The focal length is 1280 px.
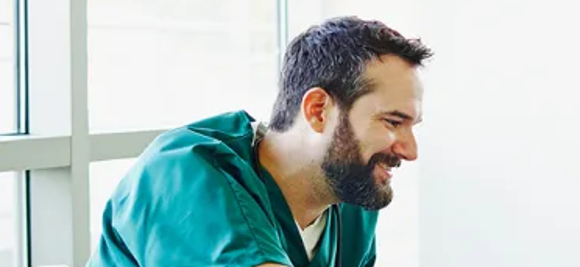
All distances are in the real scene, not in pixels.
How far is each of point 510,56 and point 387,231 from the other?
695 mm

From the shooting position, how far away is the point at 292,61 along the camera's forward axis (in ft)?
6.51

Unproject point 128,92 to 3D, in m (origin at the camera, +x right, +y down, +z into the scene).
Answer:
(-0.36, -0.09, 2.85)

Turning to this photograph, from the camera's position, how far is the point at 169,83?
3.01 meters

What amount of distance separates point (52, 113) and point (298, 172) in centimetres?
78

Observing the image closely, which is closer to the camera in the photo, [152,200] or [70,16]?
[152,200]

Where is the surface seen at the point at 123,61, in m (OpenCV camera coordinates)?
(-0.36, -0.16, 2.83)

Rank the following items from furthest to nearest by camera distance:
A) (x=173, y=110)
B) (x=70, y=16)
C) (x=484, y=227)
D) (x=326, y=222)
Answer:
(x=484, y=227)
(x=173, y=110)
(x=70, y=16)
(x=326, y=222)

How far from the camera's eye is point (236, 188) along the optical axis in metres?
1.78

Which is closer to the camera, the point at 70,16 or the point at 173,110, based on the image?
the point at 70,16

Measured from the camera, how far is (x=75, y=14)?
8.23 feet

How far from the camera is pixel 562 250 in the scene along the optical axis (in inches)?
135

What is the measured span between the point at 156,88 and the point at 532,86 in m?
1.07

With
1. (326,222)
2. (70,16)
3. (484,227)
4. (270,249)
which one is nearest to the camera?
(270,249)

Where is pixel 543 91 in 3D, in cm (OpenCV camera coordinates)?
(68, -11, 342)

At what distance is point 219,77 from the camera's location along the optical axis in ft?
10.5

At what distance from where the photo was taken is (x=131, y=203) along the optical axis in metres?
1.79

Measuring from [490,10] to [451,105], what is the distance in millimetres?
287

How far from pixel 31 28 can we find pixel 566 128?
1511 millimetres

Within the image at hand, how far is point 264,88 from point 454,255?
746 mm

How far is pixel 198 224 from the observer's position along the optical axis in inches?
67.7

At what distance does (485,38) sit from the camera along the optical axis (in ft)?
11.5

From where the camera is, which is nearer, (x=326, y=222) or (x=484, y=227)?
(x=326, y=222)
